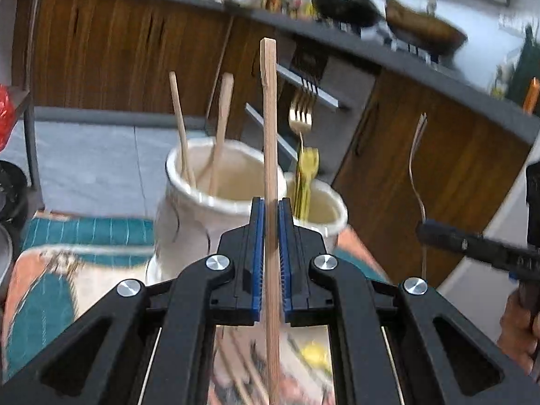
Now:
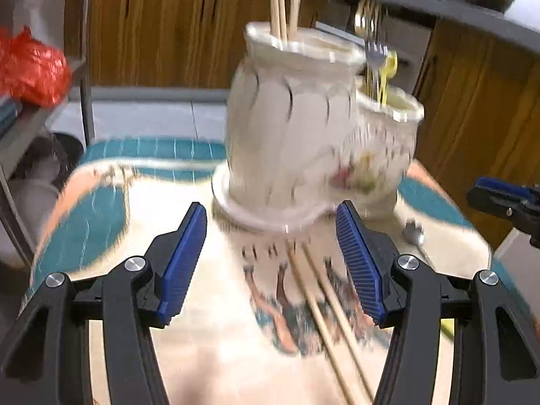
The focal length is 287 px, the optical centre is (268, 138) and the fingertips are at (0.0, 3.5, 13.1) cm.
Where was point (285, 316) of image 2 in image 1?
[217, 392]
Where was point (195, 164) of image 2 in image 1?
[130, 249]
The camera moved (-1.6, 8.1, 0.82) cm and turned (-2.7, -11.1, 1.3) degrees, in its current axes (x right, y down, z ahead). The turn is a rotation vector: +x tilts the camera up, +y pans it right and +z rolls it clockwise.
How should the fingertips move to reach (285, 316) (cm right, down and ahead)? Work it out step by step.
In image 1: (217, 392)
Lens distortion: too large to triangulate
Depth by eye ≈ 16.4 cm
Right of the camera ≈ 1.1 cm
Down from the camera ≈ 11.8 cm
Offset = (right, down, depth) − fingertips = (1.1, 11.8, 16.4) − (0.0, 3.5, 13.1) = (1.1, 8.3, 3.3) cm
Between the fingers? no
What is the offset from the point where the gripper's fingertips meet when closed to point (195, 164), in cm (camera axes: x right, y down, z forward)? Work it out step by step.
In image 1: (130, 249)
Lens distortion: too large to triangulate
Depth by eye ≈ 28.1 cm
Right of the camera ≈ -7.4 cm
Down from the camera ≈ 2.6 cm
Offset = (right, down, depth) − fingertips = (-7.4, 2.6, 28.1) − (0.0, 3.5, 13.1) = (-7.4, -0.9, 15.0) cm
Between the fingers? no
